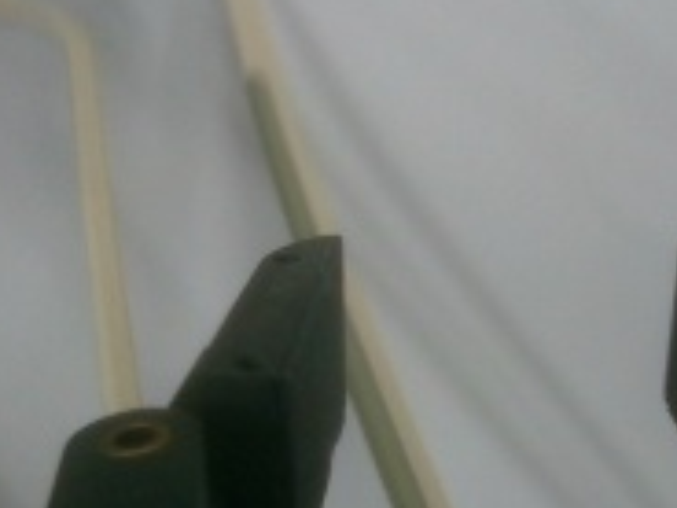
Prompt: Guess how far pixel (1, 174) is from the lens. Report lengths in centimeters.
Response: 28.0

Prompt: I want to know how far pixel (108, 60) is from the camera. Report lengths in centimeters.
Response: 28.8

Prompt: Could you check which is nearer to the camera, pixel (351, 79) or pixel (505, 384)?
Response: pixel (505, 384)

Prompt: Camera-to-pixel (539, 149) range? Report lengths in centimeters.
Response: 25.4

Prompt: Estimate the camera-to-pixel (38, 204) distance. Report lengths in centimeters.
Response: 27.4

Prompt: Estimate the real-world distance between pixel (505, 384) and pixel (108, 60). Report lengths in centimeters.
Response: 17.5

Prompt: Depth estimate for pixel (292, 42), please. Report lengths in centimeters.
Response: 27.9

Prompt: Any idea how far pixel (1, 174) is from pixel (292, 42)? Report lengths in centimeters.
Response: 10.6

